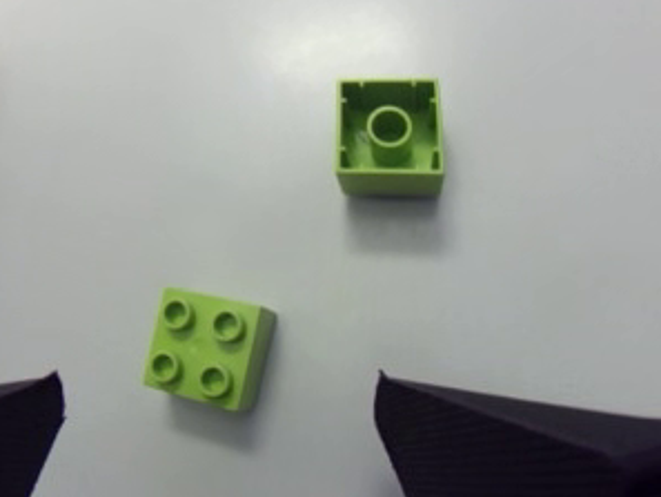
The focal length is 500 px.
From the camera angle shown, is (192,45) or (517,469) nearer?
(517,469)

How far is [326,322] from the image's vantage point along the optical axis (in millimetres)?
158

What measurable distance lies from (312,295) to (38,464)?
97 millimetres

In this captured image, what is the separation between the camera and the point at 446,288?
155 millimetres

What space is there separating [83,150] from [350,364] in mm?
135

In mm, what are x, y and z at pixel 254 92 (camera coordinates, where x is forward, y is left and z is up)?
(180, 26, 58)

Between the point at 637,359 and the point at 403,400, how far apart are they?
0.092 m

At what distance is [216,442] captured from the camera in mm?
153

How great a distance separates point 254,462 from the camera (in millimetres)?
150

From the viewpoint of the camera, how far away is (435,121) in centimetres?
14.9

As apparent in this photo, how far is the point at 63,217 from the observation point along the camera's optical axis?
180 mm

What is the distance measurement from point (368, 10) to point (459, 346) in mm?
127

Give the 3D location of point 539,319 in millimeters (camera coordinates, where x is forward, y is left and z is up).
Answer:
(149, -67, -21)

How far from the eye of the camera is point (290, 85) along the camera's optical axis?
0.178 metres

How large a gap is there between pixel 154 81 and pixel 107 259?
75 millimetres

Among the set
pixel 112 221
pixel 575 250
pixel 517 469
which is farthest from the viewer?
pixel 112 221

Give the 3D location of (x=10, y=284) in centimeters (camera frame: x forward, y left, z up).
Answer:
(17.7, 13.1, -1.5)

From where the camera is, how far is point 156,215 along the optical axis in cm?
17.4

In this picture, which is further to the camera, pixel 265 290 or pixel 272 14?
pixel 272 14

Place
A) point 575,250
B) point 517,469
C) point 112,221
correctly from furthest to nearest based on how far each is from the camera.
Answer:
point 112,221 → point 575,250 → point 517,469

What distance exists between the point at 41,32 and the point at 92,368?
17.1 centimetres

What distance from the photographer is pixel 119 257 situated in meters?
0.172

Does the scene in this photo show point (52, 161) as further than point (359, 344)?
Yes
